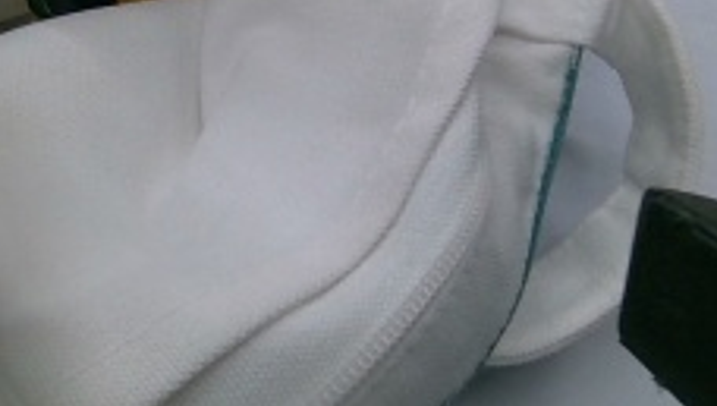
Q: delta depth the looped handle seen at 655,105 vs the surface at 58,369? Answer in mm.
A: 75 mm
Q: how far away is the bag seen at 265,180 from the camera in this shot
Answer in mm.
A: 138 mm
Q: Say which is more distant from the camera: the surface at 668,86 or the surface at 388,253.
A: The surface at 668,86
Q: At what distance from the camera does the surface at 89,401 appear? Answer in mm.
A: 96 mm
Q: which one closer to camera, the surface at 617,275 or the surface at 26,29?
A: The surface at 26,29
Q: 200 mm: is the surface at 429,143 farther than that from the camera?
A: No
